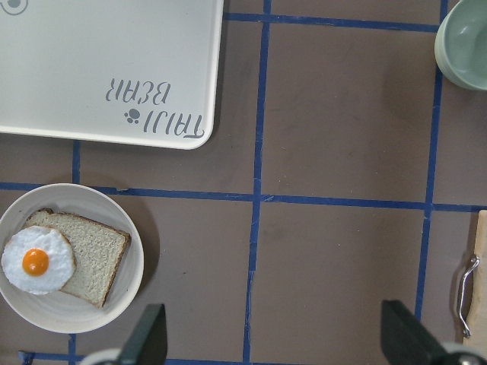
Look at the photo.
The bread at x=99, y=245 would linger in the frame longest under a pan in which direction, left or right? left
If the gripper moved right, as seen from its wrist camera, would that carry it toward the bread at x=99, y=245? no
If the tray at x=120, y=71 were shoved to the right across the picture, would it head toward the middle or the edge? the middle
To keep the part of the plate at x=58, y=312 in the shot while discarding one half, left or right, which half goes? right
